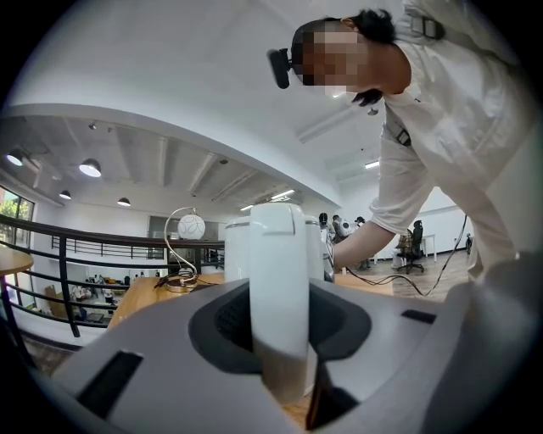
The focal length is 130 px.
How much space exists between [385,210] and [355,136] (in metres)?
3.726

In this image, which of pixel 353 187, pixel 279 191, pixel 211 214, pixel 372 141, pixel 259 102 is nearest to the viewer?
pixel 259 102

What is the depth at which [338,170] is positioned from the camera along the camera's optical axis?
13.551 feet

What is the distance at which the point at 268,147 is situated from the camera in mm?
2060

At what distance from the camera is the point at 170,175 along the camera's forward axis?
167.10 inches

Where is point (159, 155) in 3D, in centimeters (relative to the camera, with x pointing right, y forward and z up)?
(-361.0, 306.2, 193.2)

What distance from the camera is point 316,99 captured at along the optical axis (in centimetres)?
198.2

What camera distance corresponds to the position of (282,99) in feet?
6.662

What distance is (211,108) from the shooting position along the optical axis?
1.347m

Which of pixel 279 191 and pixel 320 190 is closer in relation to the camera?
pixel 320 190

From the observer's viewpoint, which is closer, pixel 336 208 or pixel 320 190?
pixel 320 190

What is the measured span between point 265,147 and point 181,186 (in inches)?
202.70

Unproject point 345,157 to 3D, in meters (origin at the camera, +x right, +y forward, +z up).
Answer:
(2.320, 3.575, 1.888)

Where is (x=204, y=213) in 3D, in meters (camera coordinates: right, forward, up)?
(-3.447, 6.011, 0.141)

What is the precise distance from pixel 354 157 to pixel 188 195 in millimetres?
7084

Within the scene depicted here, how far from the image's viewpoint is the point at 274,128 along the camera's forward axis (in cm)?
227.7

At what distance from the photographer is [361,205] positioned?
4148 millimetres

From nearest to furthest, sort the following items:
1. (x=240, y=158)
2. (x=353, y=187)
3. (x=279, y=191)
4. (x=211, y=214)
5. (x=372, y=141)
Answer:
(x=240, y=158), (x=372, y=141), (x=353, y=187), (x=279, y=191), (x=211, y=214)

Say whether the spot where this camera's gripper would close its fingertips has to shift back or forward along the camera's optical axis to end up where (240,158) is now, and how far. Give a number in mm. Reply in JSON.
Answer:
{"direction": "forward", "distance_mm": 1602}

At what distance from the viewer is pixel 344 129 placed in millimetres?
2572

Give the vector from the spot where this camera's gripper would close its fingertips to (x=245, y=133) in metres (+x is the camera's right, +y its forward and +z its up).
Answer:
(-0.427, 1.614, 1.308)

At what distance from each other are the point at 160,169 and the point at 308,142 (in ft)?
16.916

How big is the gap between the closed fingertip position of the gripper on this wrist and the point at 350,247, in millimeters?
273

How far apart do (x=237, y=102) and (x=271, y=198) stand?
13.523 feet

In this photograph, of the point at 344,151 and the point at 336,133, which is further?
the point at 344,151

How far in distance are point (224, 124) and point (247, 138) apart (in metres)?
0.396

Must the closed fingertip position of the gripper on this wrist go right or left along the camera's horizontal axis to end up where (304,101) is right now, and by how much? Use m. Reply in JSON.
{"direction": "right", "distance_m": 0.619}
